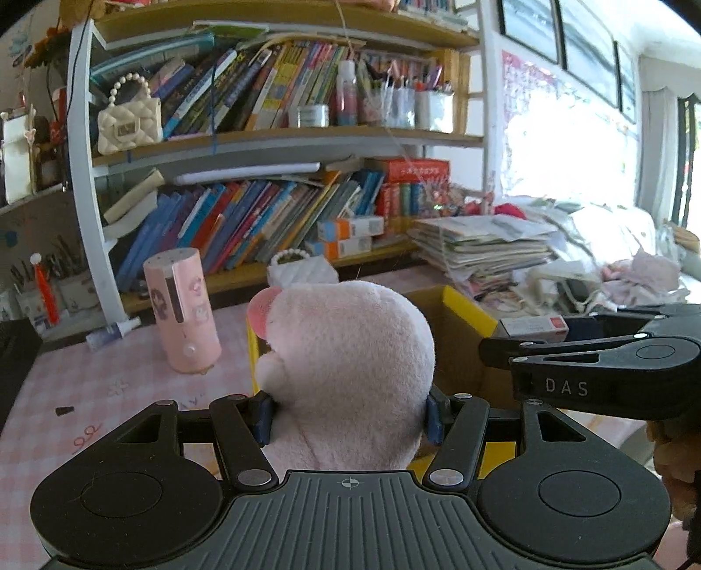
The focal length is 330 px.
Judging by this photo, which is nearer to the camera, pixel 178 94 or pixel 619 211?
pixel 178 94

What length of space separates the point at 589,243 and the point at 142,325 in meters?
1.773

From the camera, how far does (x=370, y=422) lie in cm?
10.7

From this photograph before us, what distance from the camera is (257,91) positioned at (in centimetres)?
55.7

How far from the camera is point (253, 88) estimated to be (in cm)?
55.0

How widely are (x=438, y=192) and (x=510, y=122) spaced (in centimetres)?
75.9

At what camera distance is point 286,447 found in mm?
107

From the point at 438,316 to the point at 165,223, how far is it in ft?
1.812

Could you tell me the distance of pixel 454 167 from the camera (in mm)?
1046

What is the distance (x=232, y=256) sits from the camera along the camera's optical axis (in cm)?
67.7

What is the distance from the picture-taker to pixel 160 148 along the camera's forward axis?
0.468m

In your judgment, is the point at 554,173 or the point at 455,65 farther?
the point at 554,173

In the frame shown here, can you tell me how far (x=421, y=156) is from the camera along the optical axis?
1.014 m

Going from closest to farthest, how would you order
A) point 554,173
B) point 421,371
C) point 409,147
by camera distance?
1. point 421,371
2. point 409,147
3. point 554,173

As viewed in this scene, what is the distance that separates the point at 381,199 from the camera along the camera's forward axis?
2.607 feet

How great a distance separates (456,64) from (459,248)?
55.8cm

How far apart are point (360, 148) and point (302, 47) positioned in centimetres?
34.6

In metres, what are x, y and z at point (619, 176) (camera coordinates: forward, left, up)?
(1.835, -2.167, 1.019)

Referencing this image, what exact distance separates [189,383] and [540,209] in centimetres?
143.4

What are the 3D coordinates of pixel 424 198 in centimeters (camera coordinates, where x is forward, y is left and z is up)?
(81.1, -18.9, 27.0)

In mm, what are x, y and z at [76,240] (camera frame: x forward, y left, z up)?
(595, 695, 157)

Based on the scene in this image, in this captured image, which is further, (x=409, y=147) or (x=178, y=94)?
(x=409, y=147)

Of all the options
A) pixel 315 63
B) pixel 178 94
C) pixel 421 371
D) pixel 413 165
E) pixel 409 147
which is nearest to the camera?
pixel 421 371
